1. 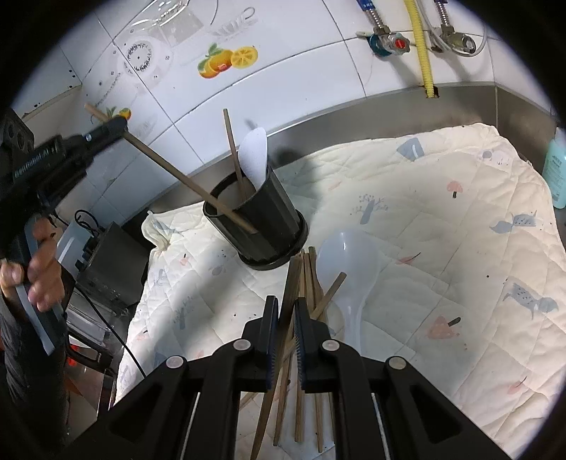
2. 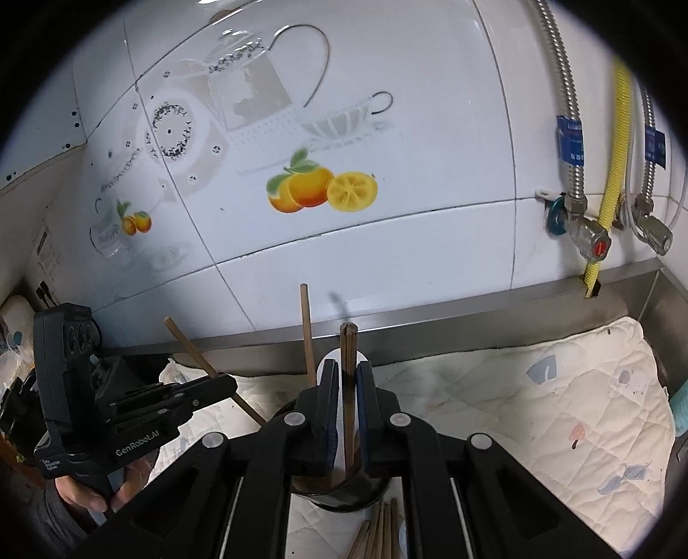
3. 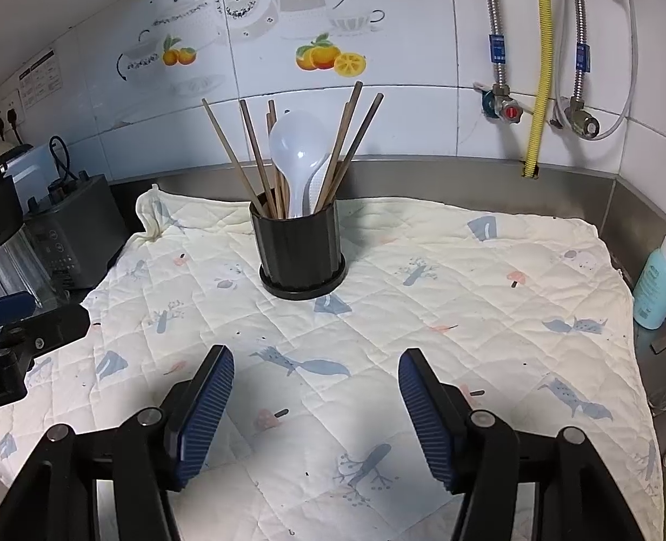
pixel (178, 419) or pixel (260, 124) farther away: pixel (260, 124)
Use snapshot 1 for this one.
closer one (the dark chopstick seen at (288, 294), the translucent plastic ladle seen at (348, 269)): the dark chopstick
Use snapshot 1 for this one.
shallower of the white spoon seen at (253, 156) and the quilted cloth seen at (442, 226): the quilted cloth
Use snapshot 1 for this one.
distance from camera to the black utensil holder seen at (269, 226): 258 mm
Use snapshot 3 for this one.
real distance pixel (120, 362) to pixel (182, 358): 87 mm
